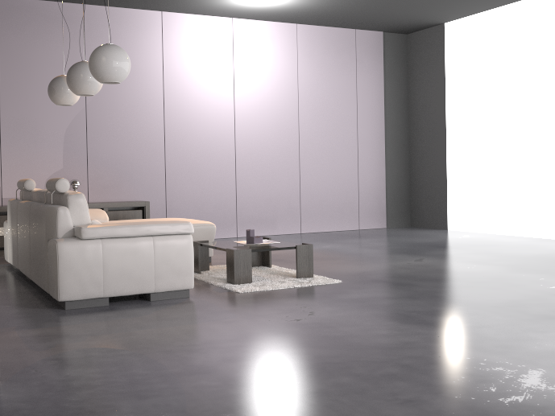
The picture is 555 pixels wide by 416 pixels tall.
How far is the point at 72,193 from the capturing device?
194 inches

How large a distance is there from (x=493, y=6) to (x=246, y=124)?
3.61 m

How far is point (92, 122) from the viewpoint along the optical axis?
347 inches

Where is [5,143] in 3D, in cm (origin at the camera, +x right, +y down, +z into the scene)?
(-320, -76, 837)

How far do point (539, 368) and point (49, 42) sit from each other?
23.7 ft

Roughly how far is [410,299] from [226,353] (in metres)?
1.75

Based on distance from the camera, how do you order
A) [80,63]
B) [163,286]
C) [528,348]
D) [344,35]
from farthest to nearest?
[344,35] > [80,63] > [163,286] > [528,348]

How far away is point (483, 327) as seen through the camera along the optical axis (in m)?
3.88

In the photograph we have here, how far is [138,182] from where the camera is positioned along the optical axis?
9.12 metres

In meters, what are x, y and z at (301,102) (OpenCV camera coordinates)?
(0.35, -1.51, 10.17)

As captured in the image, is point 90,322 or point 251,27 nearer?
point 90,322

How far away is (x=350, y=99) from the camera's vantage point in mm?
10548

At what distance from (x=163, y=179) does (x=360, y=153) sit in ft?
10.2

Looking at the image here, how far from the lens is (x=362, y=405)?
8.62 ft

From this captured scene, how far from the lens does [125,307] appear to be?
468 cm

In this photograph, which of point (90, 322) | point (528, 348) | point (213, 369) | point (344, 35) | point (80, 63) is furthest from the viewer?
point (344, 35)

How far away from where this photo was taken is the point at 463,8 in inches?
367

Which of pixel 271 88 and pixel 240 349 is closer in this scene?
pixel 240 349

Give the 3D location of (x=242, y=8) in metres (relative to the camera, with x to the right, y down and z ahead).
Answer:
(-0.46, -2.57, 9.10)

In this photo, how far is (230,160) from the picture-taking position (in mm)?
9700

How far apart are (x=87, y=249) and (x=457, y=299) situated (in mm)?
2448

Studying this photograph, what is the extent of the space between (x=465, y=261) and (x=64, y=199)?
3717 mm

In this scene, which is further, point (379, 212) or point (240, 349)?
point (379, 212)
